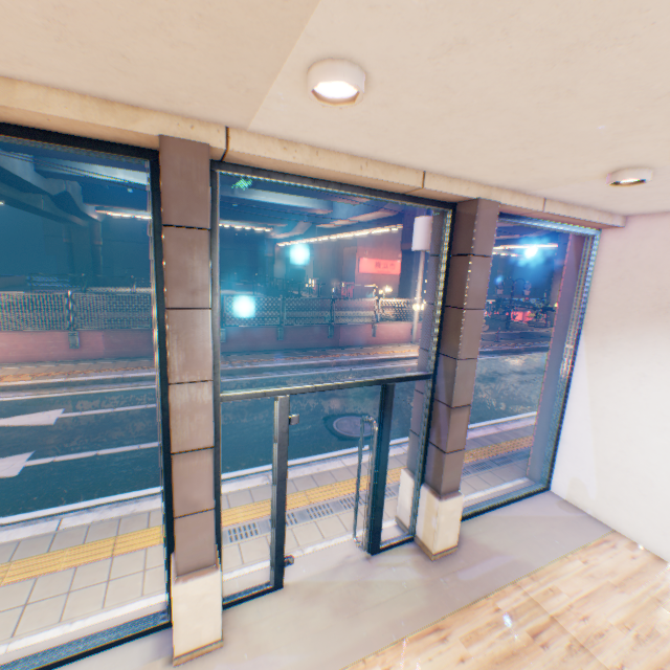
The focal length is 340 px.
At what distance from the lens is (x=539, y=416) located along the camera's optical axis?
228 inches

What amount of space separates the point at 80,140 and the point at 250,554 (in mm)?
4430

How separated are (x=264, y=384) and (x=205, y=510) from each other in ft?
25.7

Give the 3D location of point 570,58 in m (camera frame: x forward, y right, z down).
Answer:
(1.43, 1.01, -1.18)

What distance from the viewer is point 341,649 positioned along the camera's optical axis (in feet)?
10.2

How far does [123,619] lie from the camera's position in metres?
3.27

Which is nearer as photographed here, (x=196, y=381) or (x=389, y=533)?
(x=196, y=381)

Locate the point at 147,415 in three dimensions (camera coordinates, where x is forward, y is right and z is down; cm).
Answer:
(804, -451, 192)

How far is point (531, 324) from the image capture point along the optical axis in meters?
24.7

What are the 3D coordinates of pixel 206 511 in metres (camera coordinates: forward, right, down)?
(2.81, -1.08, 1.48)

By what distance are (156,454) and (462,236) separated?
6.50 metres

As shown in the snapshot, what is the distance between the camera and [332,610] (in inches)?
136

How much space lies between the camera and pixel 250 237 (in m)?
54.7

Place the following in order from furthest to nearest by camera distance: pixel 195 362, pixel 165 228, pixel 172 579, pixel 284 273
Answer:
1. pixel 284 273
2. pixel 172 579
3. pixel 195 362
4. pixel 165 228

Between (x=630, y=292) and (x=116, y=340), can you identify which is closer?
(x=630, y=292)

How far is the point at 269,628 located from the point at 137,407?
6.80 m

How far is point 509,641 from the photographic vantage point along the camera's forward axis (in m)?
3.28

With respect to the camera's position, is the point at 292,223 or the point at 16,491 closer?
the point at 16,491

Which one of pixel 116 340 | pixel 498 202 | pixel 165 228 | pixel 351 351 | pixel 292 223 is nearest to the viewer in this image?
pixel 165 228

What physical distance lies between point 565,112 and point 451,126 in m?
0.62

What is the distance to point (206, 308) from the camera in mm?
2518

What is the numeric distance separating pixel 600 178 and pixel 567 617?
443cm

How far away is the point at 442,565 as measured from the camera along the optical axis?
4.07m
